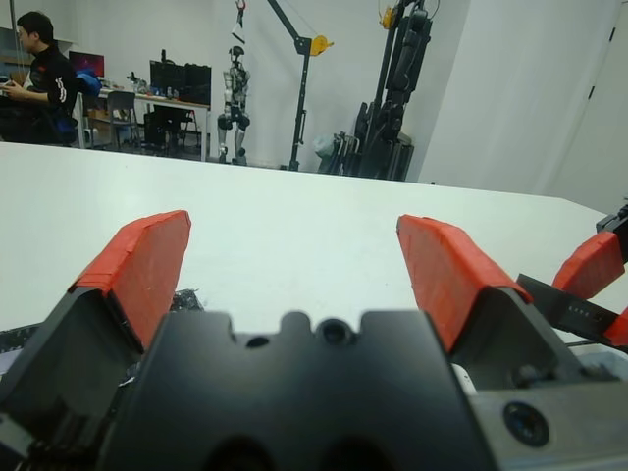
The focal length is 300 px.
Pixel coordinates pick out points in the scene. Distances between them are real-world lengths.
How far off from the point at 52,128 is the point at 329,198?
2.50 metres

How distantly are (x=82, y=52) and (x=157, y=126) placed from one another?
136.0 centimetres

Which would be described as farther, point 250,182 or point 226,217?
point 250,182

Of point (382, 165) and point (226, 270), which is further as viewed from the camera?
point (382, 165)

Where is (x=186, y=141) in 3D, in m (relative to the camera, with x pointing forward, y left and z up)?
(3.364, 1.234, 1.194)

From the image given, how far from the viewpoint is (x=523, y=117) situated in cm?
194.3

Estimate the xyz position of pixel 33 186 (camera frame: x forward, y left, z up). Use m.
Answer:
(0.372, 0.333, 0.076)

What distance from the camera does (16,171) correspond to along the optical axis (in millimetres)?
414

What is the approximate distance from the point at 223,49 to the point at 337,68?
96.4cm

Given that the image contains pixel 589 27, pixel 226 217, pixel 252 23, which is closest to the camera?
pixel 226 217

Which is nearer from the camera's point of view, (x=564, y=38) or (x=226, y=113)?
(x=564, y=38)

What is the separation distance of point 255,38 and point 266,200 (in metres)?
2.61

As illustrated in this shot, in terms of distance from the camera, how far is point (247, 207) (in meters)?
0.40

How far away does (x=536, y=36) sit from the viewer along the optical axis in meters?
1.75

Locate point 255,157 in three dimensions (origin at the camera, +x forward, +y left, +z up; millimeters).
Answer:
(2831, 380, 854)

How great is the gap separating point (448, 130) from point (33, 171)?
7.389ft

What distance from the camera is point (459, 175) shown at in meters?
2.13

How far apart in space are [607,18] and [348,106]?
1737 millimetres

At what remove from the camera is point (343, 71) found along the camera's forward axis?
2498 millimetres

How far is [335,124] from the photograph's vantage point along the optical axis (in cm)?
266.1

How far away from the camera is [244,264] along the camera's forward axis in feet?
0.90

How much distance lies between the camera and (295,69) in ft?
8.23

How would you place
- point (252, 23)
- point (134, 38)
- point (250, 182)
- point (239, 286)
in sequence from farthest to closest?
1. point (134, 38)
2. point (252, 23)
3. point (250, 182)
4. point (239, 286)
